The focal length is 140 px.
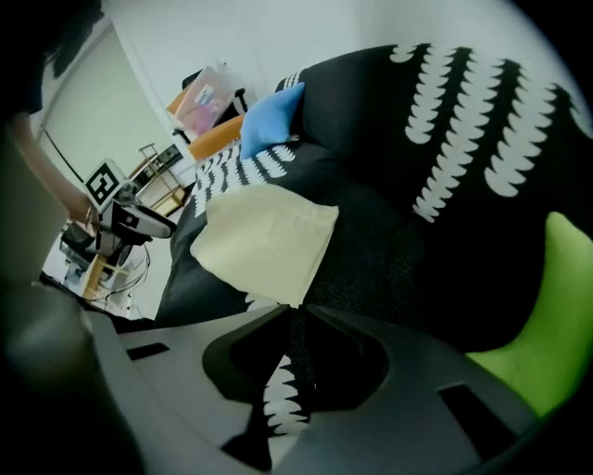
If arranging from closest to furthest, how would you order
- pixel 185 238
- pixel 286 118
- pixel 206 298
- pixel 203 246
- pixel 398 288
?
pixel 398 288, pixel 206 298, pixel 203 246, pixel 185 238, pixel 286 118

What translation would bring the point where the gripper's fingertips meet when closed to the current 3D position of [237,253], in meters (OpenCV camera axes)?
(-0.095, -0.026, 0.115)

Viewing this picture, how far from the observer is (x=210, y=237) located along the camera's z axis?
254mm

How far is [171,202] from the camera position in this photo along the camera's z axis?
1.217 meters

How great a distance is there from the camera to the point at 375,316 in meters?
0.133

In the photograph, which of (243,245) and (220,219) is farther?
(220,219)

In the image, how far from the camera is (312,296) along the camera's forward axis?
6.61 inches

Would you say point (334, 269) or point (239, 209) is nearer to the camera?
point (334, 269)

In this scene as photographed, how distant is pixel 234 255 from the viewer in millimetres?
222

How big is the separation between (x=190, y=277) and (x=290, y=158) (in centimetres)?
42.8

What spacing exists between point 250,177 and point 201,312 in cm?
37.0

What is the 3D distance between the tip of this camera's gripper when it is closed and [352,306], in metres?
0.084

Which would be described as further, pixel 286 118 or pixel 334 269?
pixel 286 118

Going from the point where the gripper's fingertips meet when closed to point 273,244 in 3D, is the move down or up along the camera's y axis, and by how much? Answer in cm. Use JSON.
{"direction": "up", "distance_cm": 4.2}

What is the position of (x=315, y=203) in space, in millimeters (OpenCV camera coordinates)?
(32, -67, 274)

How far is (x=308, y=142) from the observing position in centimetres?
43.2

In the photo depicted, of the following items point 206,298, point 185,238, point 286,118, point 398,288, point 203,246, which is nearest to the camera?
point 398,288

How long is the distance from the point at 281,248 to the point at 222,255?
10.9cm

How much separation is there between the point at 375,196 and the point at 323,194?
103 millimetres

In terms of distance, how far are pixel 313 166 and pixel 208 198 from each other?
338mm

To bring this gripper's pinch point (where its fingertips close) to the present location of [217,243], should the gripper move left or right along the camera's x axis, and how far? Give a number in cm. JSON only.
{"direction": "left", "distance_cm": 14.7}

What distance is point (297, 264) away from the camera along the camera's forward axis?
0.191 meters

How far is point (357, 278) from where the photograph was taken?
167 mm

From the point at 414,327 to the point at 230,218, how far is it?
1.095 ft

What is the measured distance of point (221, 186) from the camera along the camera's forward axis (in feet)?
1.344

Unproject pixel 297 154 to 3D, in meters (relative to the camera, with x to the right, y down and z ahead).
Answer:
(-0.004, -0.264, 0.409)

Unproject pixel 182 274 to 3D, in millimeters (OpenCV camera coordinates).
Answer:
(-259, 81, 253)
